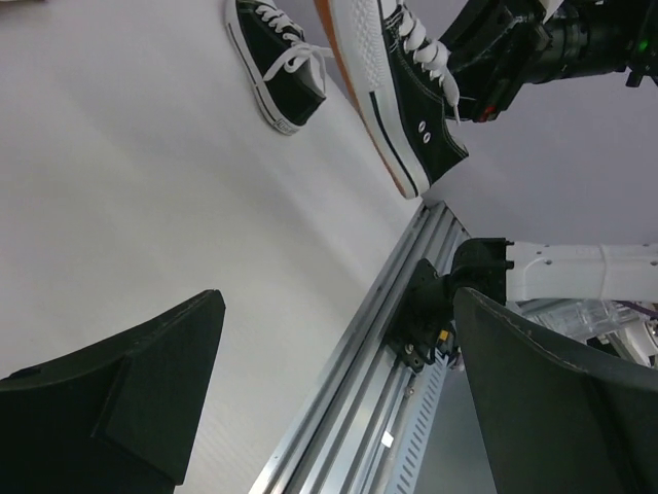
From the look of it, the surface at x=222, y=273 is 39 centimeters from the camera.
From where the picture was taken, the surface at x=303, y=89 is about 52 centimeters away.
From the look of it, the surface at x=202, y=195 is 42 centimeters from the camera.
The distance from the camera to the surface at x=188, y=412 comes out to 12 centimeters.
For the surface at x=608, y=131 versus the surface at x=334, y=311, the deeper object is the surface at x=608, y=131.
